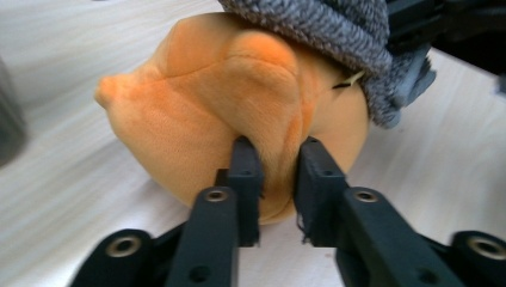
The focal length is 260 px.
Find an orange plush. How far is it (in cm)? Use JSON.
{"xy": [229, 83], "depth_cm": 8.8}
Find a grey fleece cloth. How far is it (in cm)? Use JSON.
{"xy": [341, 26], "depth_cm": 9.8}
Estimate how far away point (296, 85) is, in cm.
8.4
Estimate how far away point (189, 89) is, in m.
0.099
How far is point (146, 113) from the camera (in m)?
0.109
